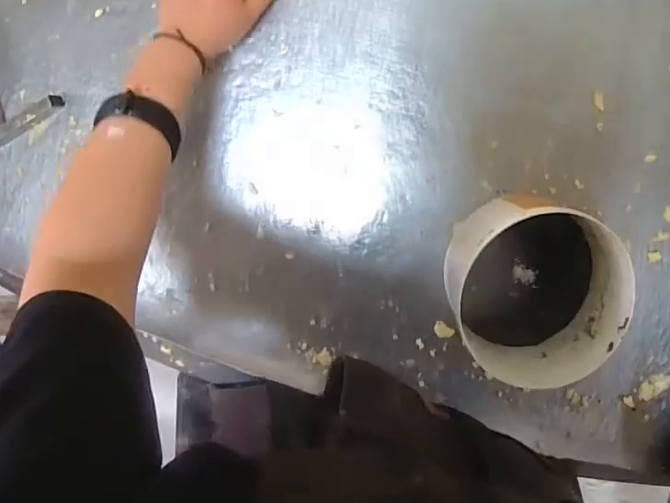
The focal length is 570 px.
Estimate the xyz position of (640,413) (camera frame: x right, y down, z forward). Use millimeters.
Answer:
(334, 190, 550)

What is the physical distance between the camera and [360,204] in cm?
53.2

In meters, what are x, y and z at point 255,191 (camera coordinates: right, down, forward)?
(-0.077, -0.057, 0.539)

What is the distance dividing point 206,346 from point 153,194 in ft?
0.75

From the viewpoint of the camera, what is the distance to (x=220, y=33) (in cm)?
45.0

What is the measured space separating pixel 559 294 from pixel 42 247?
44.6 cm

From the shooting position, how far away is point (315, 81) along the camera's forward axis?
20.11 inches

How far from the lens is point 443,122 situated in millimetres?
510

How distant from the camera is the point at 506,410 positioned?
56.1cm

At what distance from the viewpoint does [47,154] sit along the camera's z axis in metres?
0.55

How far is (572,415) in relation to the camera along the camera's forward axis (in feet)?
1.83

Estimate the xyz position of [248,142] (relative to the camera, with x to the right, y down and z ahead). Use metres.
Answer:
(-0.082, -0.102, 0.528)

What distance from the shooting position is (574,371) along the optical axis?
43.2 cm

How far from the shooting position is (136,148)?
0.38 metres
